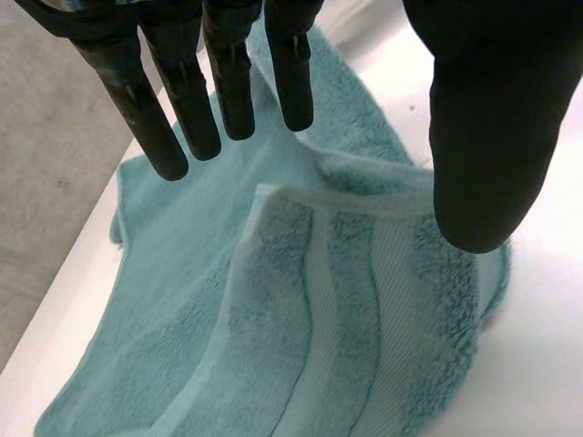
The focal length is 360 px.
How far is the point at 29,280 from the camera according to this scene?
2.025 ft

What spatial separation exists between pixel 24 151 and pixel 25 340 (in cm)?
34.6

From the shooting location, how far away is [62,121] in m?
0.742

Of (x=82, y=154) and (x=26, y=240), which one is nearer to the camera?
(x=26, y=240)

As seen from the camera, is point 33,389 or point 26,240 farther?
point 26,240

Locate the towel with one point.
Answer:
[319,301]

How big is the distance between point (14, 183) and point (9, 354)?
0.971ft

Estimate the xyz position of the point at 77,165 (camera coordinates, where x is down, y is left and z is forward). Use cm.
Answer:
(-11.8, 44.8, 74.1)

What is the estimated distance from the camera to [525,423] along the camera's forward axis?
183 millimetres

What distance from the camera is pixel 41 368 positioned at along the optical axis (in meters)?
0.480

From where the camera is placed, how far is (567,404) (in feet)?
0.586

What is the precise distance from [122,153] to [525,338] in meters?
0.850

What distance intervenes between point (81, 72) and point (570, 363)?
3.198 feet

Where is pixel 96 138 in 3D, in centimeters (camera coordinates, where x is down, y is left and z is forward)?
(-18.5, 43.7, 79.1)

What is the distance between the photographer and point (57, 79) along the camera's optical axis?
2.488ft

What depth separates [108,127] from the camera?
82.2cm

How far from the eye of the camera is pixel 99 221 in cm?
67.4

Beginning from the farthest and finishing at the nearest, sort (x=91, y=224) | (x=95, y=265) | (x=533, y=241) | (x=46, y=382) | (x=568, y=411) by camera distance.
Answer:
(x=91, y=224) > (x=95, y=265) > (x=46, y=382) > (x=533, y=241) > (x=568, y=411)
